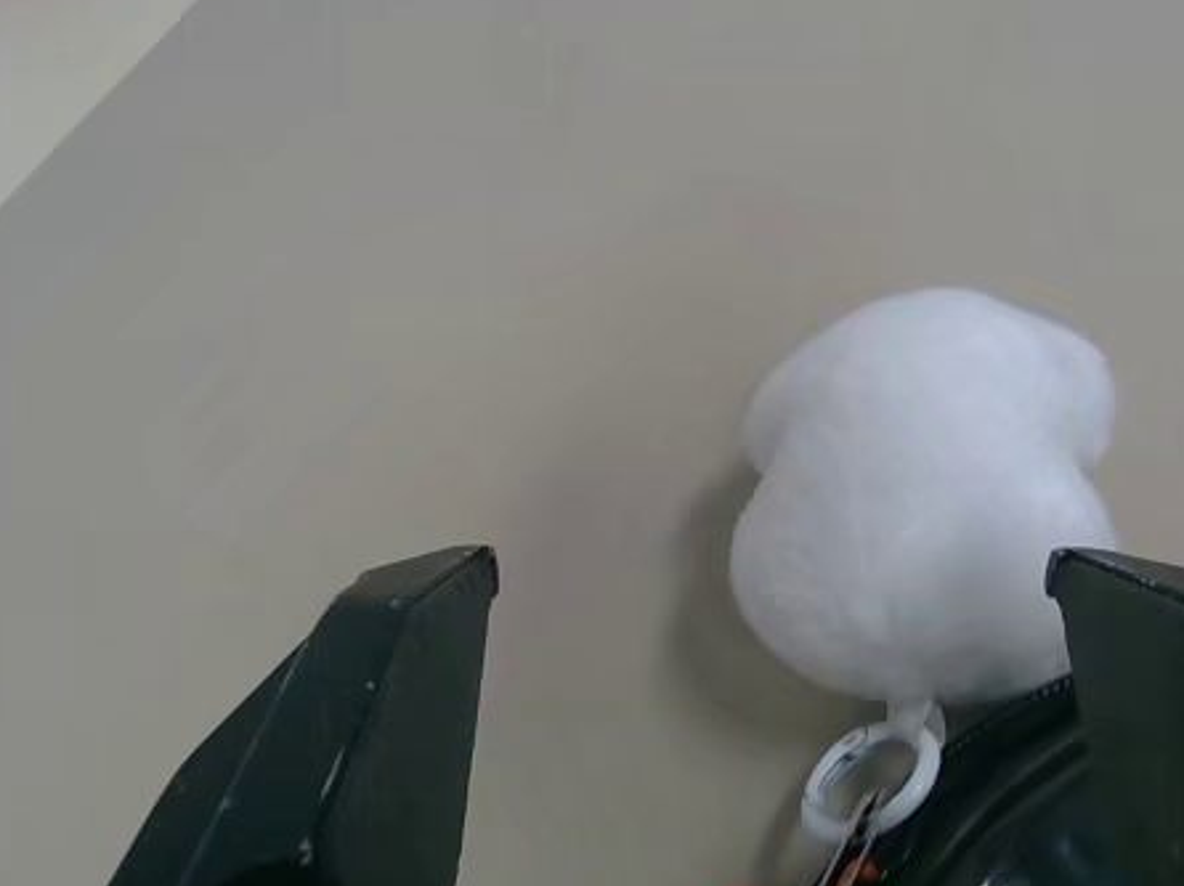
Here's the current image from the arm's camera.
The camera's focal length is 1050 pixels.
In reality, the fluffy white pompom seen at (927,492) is 1.9in wide.
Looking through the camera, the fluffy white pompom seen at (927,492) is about 5.5in away.
